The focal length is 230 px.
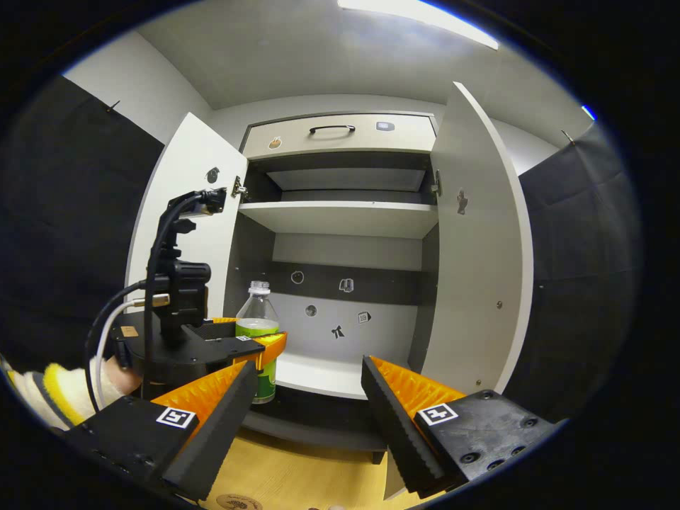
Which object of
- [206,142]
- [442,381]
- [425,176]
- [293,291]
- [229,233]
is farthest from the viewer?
[293,291]

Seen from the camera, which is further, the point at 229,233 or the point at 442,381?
the point at 229,233

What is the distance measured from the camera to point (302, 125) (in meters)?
0.514

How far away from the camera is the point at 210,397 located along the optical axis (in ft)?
0.257

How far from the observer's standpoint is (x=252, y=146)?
1.704 ft

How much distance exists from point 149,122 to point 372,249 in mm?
1682

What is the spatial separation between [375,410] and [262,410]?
617 millimetres

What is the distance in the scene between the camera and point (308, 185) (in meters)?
0.722

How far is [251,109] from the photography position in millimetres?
1454

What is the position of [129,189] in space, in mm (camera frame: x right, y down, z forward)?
(-890, -344, 613)

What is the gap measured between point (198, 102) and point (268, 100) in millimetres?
636

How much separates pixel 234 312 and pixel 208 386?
468 mm

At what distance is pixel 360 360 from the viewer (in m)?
0.590

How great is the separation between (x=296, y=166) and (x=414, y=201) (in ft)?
1.295

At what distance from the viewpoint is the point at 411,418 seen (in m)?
0.068

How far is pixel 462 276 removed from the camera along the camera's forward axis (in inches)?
11.59

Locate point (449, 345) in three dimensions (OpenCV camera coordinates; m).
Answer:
(0.172, 0.150, 0.287)

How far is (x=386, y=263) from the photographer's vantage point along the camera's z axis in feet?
2.114

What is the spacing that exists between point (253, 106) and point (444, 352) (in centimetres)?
220.9

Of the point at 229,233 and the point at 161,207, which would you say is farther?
the point at 229,233

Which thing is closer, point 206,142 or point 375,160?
point 206,142

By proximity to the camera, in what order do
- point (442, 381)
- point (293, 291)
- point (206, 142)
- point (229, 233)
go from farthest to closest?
point (293, 291), point (229, 233), point (206, 142), point (442, 381)

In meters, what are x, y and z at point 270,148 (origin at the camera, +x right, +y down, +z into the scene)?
(-0.169, -0.320, 0.509)
